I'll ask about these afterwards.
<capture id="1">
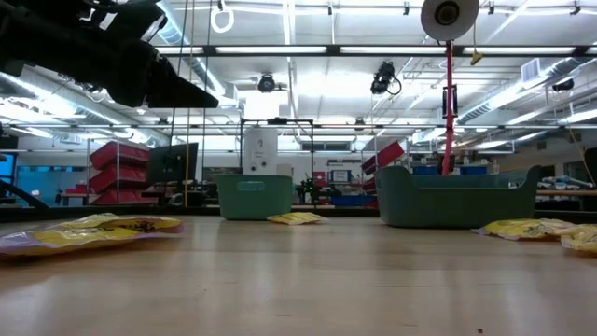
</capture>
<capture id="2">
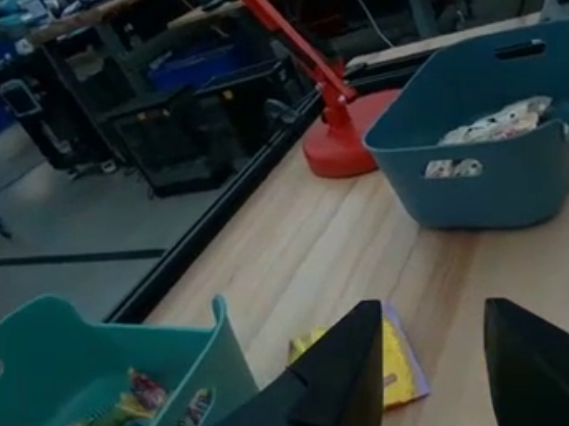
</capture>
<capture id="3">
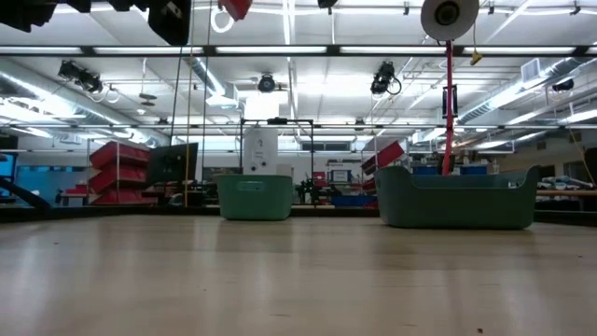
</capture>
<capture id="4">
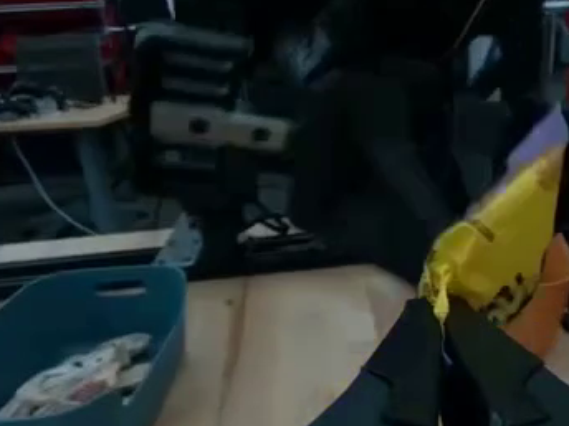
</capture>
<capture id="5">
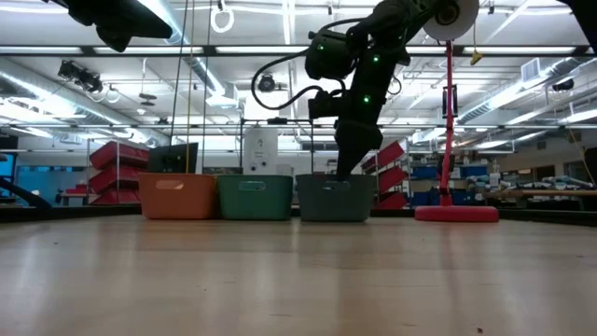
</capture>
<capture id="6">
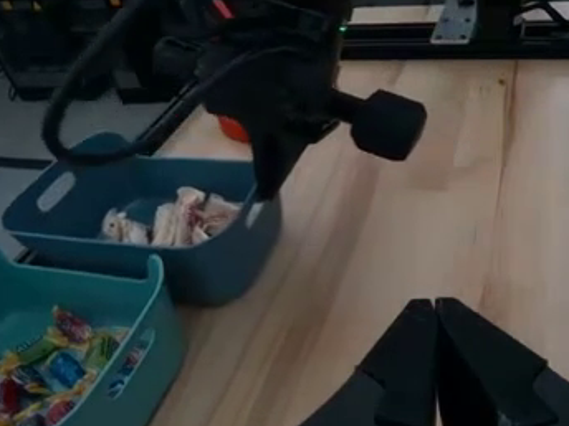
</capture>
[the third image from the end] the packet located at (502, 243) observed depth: 0.11 m
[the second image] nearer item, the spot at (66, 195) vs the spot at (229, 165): The spot at (229, 165)
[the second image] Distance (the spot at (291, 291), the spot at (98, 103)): 3.63 m
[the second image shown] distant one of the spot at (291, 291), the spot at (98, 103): The spot at (98, 103)
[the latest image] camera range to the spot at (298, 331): 0.40 m
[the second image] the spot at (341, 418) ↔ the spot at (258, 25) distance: 3.55 m
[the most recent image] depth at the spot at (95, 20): 2.62 m
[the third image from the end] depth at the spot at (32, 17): 3.39 m
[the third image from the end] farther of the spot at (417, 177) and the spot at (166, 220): The spot at (166, 220)
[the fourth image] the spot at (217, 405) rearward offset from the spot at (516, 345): 0.37 m
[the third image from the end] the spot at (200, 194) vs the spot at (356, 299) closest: The spot at (200, 194)
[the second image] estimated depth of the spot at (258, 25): 3.40 m
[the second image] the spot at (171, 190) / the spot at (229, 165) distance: 0.41 m
